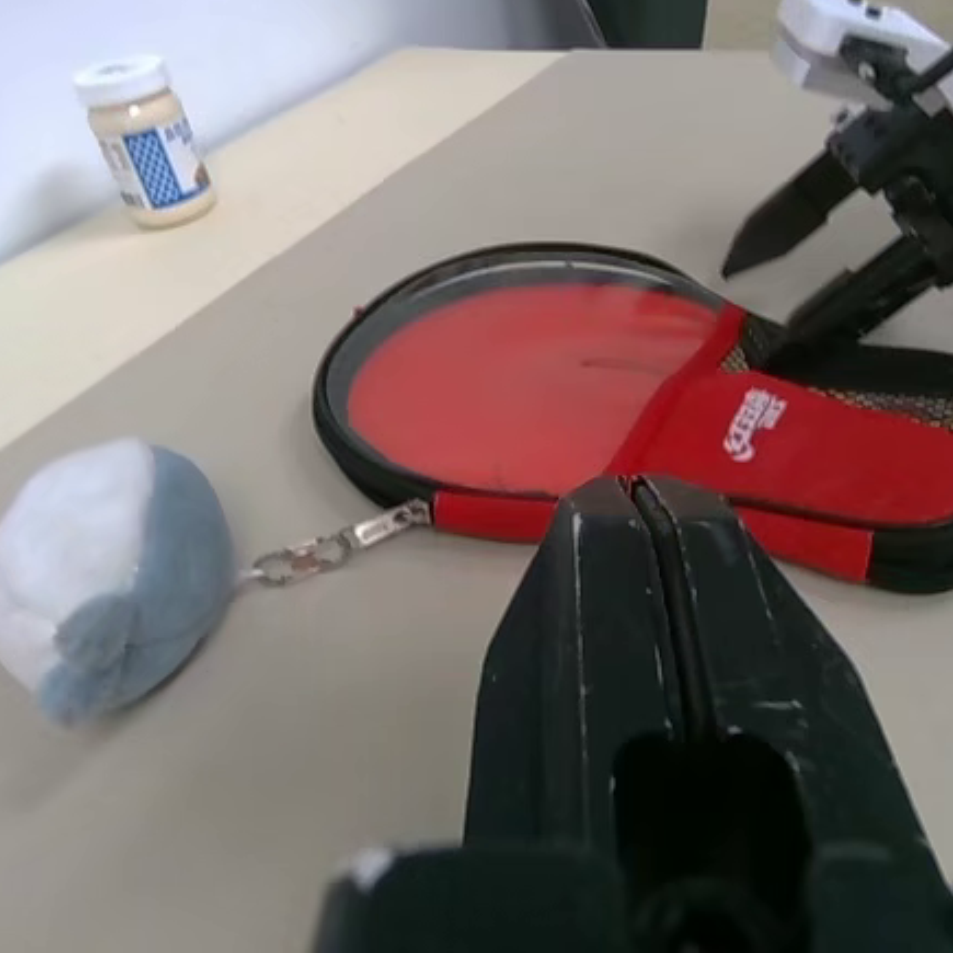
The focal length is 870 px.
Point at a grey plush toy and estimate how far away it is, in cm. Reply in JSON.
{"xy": [112, 570], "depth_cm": 26.5}
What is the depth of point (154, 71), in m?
0.595
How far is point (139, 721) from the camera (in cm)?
26.9
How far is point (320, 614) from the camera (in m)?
0.294
